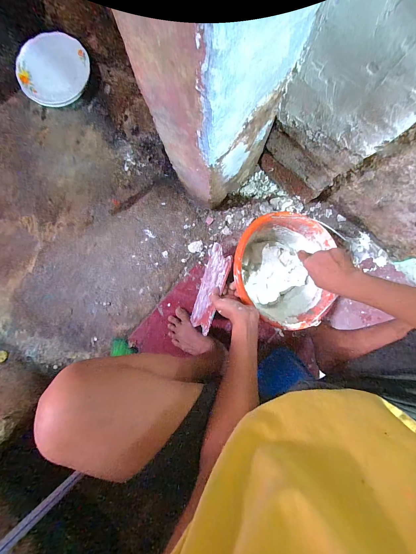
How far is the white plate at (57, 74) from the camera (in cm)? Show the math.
Endpoints: (53, 31), (52, 107)
True size ~ 22.3 cm
Size in pixels = sqrt((53 - 52)**2 + (107 - 31)**2) = 76 px
Focal length ~ 250 px
Distance = focal length * true size / size in pixels = 250 * 22.3 / 76 = 73.4 cm
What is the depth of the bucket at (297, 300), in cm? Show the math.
Endpoints: (285, 211), (285, 330)
True size ~ 27.5 cm
Size in pixels = 330 - 211 = 119 px
Distance = focal length * true size / size in pixels = 250 * 27.5 / 119 = 57.8 cm
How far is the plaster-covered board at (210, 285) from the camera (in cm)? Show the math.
Endpoints: (219, 243), (195, 327)
True size ~ 20.6 cm
Size in pixels = sqrt((219 - 195)**2 + (327 - 243)**2) = 87 px
Distance = focal length * true size / size in pixels = 250 * 20.6 / 87 = 59.2 cm
